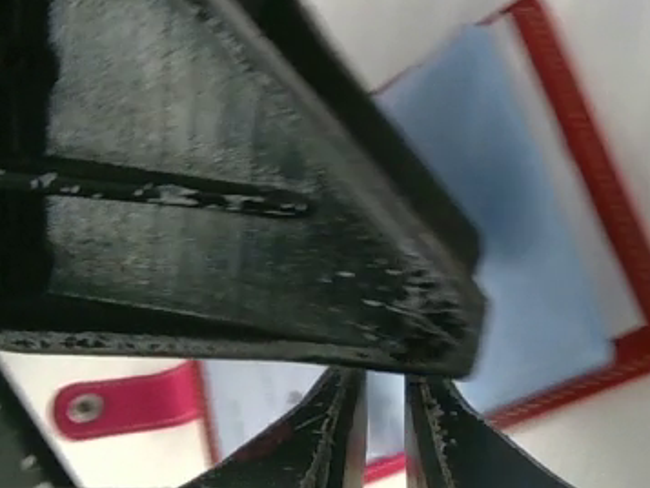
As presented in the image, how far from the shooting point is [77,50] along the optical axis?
0.10m

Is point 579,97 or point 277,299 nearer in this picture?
point 277,299

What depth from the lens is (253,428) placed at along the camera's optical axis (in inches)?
8.77

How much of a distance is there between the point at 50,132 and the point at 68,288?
24 millimetres

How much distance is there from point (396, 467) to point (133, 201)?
0.386ft

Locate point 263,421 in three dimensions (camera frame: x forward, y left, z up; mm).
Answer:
(221, 19, -55)

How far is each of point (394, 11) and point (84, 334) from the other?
157 millimetres

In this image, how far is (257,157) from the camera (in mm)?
105

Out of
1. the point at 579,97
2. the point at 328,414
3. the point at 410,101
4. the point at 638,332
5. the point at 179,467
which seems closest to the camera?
the point at 328,414

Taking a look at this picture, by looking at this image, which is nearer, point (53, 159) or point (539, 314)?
point (53, 159)

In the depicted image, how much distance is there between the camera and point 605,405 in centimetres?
15.6

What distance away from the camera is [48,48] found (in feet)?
0.34

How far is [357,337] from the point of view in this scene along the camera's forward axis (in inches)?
4.31

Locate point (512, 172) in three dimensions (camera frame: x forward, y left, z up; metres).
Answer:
(0.177, -0.047, 0.018)

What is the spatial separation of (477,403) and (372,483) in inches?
1.82

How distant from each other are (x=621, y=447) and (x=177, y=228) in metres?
0.11

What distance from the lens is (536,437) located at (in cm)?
16.6

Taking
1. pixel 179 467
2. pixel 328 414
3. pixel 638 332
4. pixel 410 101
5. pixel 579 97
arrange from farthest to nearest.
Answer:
pixel 179 467 > pixel 410 101 > pixel 579 97 > pixel 638 332 > pixel 328 414

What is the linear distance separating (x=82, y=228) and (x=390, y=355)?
50 mm

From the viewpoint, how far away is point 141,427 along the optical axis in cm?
26.3

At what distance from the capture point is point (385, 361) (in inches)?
4.32

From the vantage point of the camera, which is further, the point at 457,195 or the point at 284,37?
the point at 457,195

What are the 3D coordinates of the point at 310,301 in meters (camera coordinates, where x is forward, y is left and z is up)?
(0.109, 0.002, -0.009)
